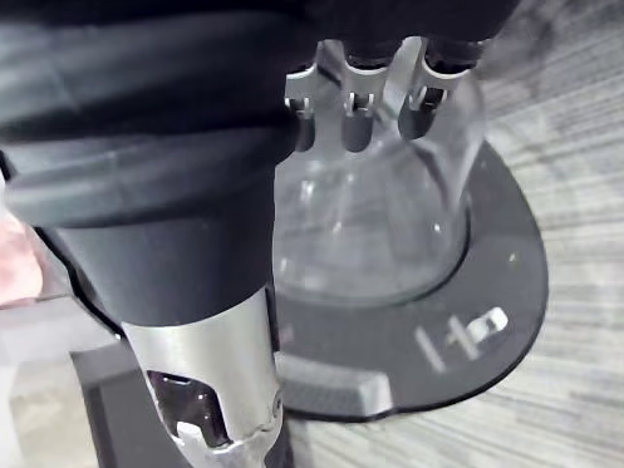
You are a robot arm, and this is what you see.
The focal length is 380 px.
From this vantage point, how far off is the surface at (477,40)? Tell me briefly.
The distance from the camera to the surface at (477,40) is 0.073 m.
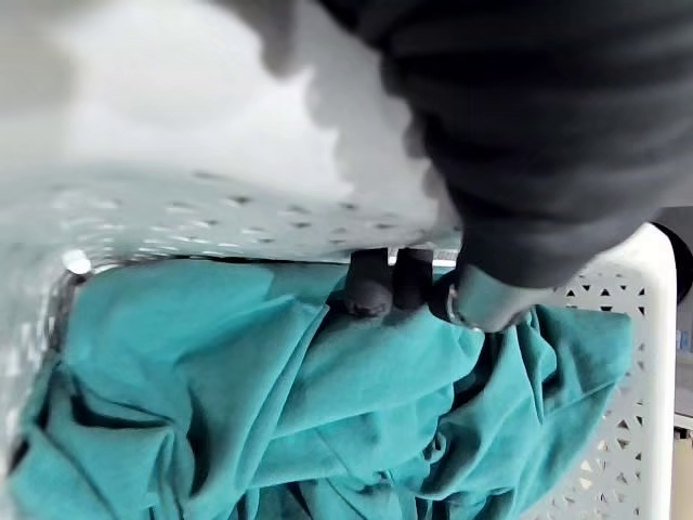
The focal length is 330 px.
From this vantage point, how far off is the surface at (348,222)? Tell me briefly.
The distance from the camera to the surface at (348,222) is 0.089 m.
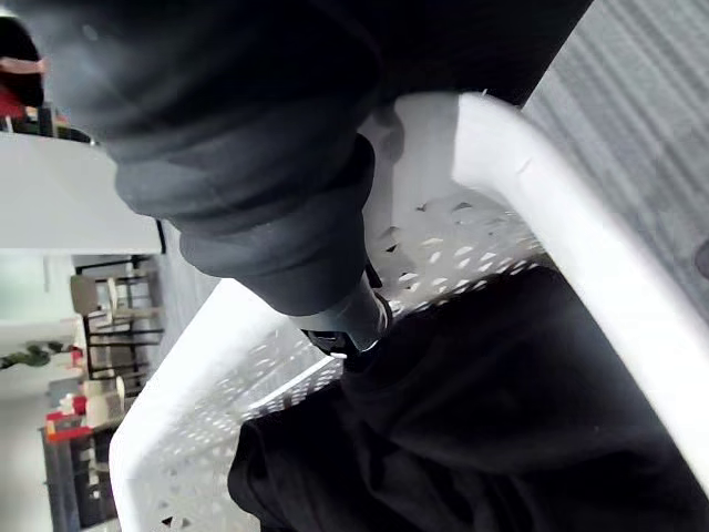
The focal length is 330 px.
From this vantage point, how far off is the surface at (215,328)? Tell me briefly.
The distance from the camera to the surface at (215,328) is 0.108 m.
